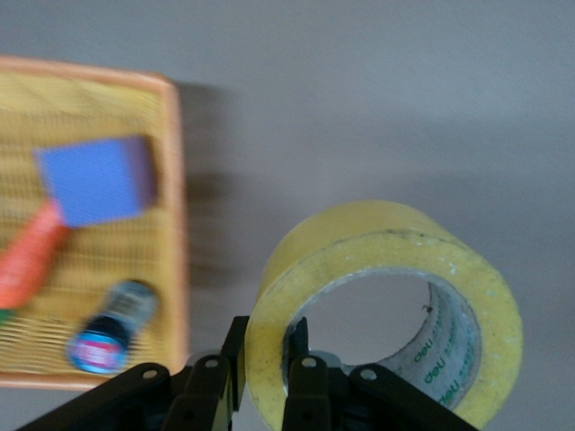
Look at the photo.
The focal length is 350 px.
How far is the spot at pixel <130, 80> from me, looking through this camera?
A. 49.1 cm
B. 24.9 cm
B. 24.9 cm
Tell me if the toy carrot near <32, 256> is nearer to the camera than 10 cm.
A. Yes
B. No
B. No
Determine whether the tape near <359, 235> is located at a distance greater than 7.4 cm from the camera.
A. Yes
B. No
A. Yes
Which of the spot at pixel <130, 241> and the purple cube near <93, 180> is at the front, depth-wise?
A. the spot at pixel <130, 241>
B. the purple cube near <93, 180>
B. the purple cube near <93, 180>
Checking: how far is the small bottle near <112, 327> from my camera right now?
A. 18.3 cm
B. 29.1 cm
B. 29.1 cm
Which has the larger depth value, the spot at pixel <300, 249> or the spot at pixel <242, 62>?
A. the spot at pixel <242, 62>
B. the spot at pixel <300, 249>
A. the spot at pixel <242, 62>
